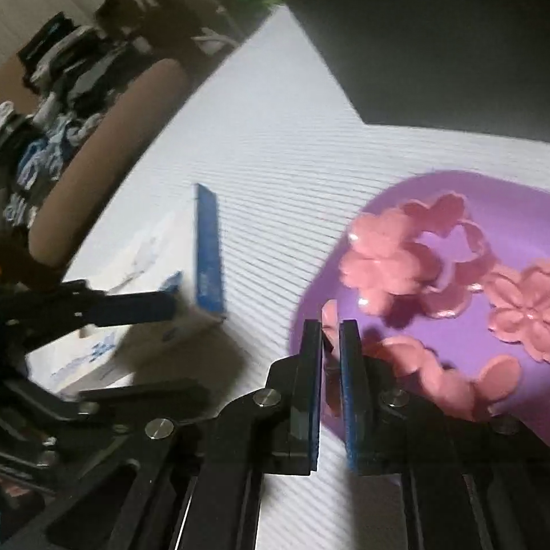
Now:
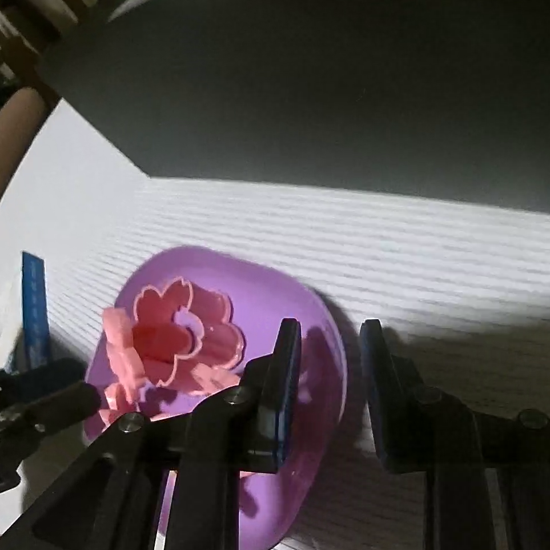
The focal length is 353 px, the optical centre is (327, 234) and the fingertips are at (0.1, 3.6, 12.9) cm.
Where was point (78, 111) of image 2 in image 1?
[312, 42]
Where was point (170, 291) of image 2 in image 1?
[439, 204]
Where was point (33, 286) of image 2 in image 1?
[207, 217]
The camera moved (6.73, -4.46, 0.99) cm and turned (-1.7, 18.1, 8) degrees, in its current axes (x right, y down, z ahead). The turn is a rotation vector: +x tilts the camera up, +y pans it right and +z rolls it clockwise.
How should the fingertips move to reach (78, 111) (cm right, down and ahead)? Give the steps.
Same point in image 1: (312, 42)
Lens distortion: significant, but it mostly cancels in the depth
Corrected for the turn = (312, 42) rotated by (1.7, -18.1, -8) degrees = (163, 25)
Parallax in y = 25 - 111 = -86 px
Pixels from centre = 25 - 234 = -209 px
Depth = (focal length * move down - pixels from centre * move ahead) / parallax = (353 * (-4.46) - (-209) * 0.99) / (-86) = (-1574.38 - (-206.91)) / (-86) = -1367.47 / (-86) = 15.9 cm
Right of the camera: about -14.6 cm
Down from the camera: about -7.2 cm
From the fingertips = (right, down, depth) - fingertips = (-14.6, -7.2, 15.9) - (0.1, 3.6, 12.9) = (-14.7, -10.8, 3.0) cm
If I closed now, would that point be between the fingertips? no
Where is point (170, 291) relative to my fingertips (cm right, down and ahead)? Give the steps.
Same point in image 1: (439, 204)
Lens distortion: too large to triangulate
Depth by eye: about 14.1 cm
Right of the camera: about -6.8 cm
Down from the camera: about 2.5 cm
From the fingertips = (right, down, depth) - fingertips = (-6.8, 2.5, 14.1) - (0.1, 3.6, 12.9) = (-6.9, -1.1, 1.2) cm
If I closed now, would that point be between the fingertips? no
